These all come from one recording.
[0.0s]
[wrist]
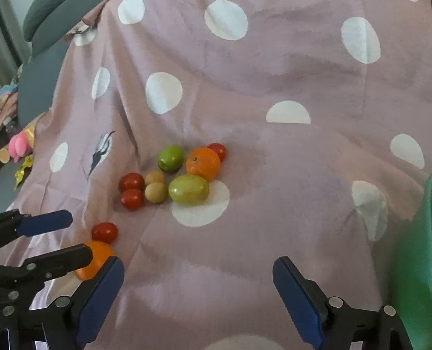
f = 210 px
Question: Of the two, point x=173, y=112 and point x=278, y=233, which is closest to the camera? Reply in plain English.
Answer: Point x=278, y=233 is in front.

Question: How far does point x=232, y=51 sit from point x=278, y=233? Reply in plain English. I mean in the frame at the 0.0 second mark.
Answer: I get 26.1 cm.

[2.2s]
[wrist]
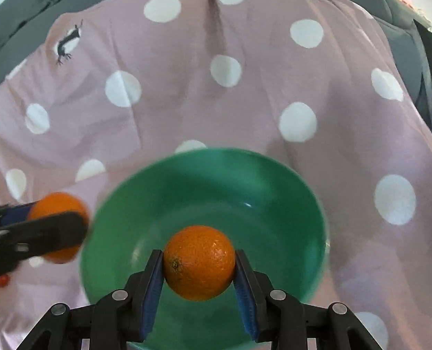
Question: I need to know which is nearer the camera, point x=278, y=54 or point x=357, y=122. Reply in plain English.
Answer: Point x=357, y=122 is closer.

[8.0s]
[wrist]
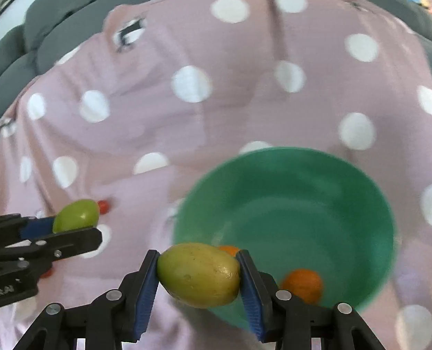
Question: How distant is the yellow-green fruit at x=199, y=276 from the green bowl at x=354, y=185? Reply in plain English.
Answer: That's roughly 19.9 cm.

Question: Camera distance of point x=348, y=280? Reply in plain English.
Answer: The depth is 16.5 cm.

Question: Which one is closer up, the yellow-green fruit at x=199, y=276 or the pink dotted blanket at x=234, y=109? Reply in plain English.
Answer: It looks like the yellow-green fruit is nearer.

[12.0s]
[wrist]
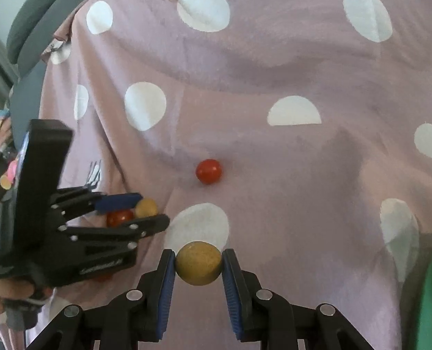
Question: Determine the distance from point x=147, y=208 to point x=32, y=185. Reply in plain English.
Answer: I get 14.4 cm.

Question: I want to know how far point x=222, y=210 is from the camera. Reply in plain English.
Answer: About 20.9 cm from the camera.

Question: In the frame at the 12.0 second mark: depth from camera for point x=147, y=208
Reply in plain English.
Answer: Close to 22.3 cm.

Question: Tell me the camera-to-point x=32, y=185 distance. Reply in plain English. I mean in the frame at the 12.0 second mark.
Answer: Estimated at 8.6 cm.

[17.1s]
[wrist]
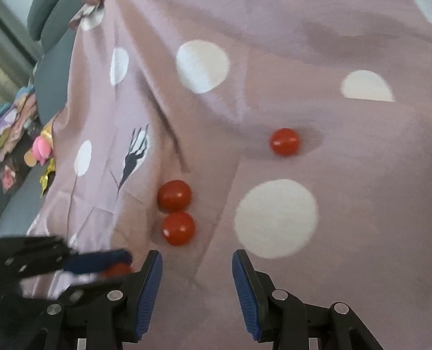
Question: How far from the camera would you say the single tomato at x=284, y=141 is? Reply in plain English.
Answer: It's 18.7 cm away.

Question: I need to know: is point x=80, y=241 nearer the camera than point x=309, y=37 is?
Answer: no

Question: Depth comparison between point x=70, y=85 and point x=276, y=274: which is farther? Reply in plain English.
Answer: The farther one is point x=70, y=85.

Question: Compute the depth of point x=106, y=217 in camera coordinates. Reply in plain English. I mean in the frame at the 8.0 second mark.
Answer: Point x=106, y=217 sits about 34.5 cm away.

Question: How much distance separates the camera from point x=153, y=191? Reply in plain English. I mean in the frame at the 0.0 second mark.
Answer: It's 24.0 cm away.

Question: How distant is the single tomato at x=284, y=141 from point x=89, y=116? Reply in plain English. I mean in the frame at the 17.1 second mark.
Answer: The distance is about 36.1 cm.

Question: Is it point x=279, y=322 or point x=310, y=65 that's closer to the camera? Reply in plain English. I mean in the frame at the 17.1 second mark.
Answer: Point x=279, y=322, I think.

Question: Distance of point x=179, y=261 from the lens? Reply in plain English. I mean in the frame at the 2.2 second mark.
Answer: 9.5 cm from the camera.

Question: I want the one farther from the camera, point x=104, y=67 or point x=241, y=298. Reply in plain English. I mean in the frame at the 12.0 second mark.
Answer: My answer is point x=104, y=67.

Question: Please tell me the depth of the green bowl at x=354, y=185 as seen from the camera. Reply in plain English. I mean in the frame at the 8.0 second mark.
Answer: It's roughly 20.0 cm from the lens.

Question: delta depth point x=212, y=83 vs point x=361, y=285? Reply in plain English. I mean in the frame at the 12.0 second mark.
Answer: My estimate is 16.6 cm.

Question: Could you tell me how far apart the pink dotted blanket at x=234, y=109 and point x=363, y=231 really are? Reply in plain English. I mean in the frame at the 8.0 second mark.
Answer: That's roughly 30.7 cm.

